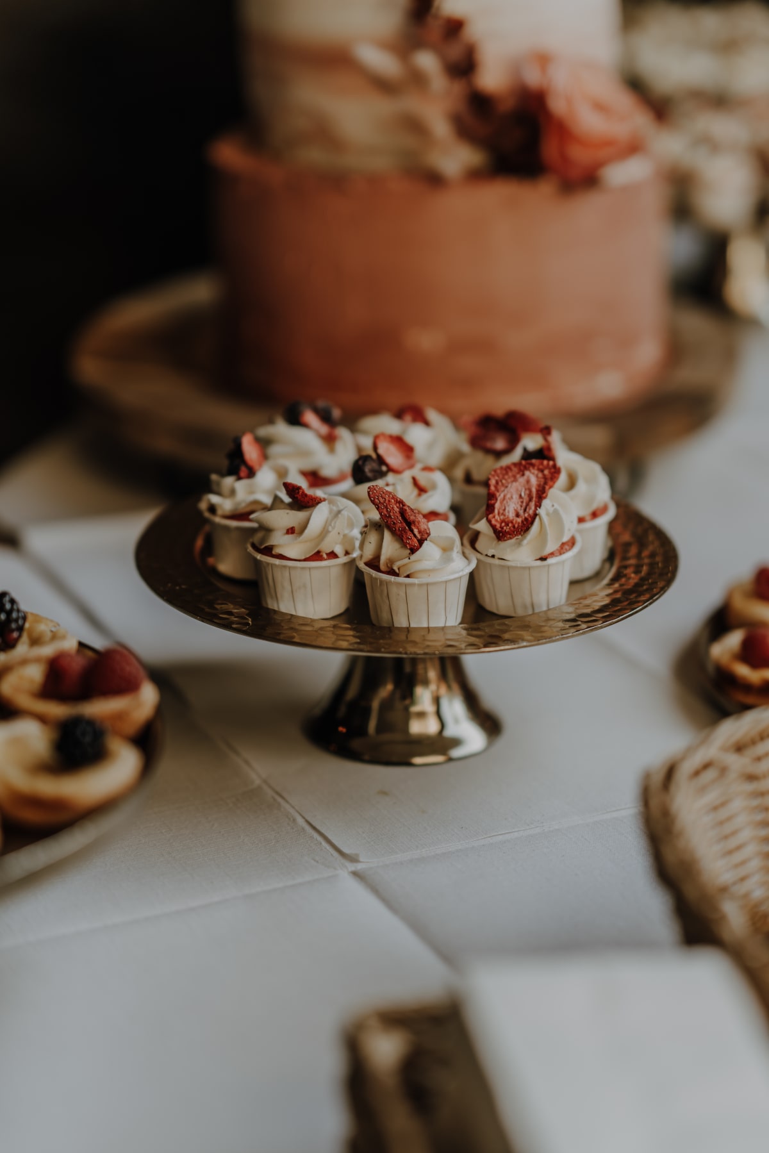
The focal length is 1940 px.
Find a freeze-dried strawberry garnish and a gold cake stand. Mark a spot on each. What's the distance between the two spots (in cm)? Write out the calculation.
Freeze-dried strawberry garnish: at (518, 496), depth ≈ 79.9 cm
Gold cake stand: at (404, 664), depth ≈ 85.6 cm
Gap in the image plane ≈ 8.6 cm
Depth gap = 85.6 - 79.9 = 5.7 cm
Total distance = √(gap in the image plane² + depth gap²) = √(8.6² + 5.7²) = 10.3 cm
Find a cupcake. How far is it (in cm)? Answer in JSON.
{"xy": [523, 539], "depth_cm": 79.1}
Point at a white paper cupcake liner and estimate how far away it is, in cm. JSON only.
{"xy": [521, 582], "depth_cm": 78.8}
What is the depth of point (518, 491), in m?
0.798
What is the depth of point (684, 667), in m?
0.965
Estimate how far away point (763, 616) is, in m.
0.930
